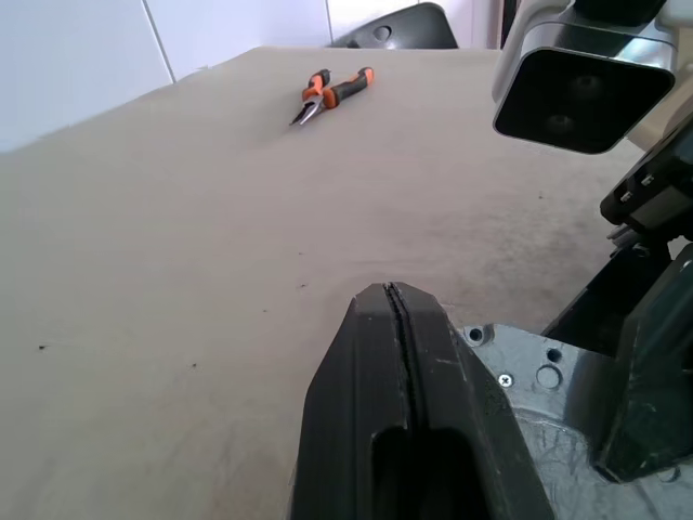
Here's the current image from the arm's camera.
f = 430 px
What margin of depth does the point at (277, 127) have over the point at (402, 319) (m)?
0.350 m.

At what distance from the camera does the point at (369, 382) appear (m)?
0.062 m.

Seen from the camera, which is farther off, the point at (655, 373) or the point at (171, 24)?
The point at (171, 24).

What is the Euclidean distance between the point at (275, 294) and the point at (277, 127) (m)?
0.248 m.

